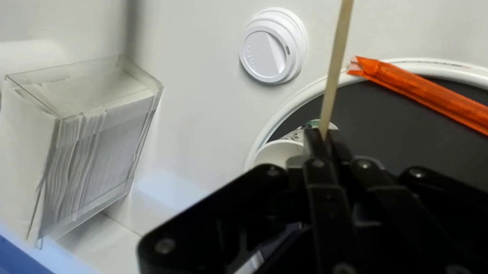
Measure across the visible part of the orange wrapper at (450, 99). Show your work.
Actual size ~ 2.6 cm
Edges: (444, 114), (454, 92)
Apparent size = sqrt((454 - 444)**2 + (114 - 92)**2) = 24 px
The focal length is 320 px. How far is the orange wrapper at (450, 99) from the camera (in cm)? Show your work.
Depth = focal length * actual size / apparent size = 320 * 2.6 / 24 = 34.7 cm
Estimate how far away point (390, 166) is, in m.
0.384
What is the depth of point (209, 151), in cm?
51.9
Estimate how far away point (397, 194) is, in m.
0.100
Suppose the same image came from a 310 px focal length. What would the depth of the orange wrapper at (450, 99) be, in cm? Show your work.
Depth = focal length * actual size / apparent size = 310 * 2.6 / 24 = 33.6 cm
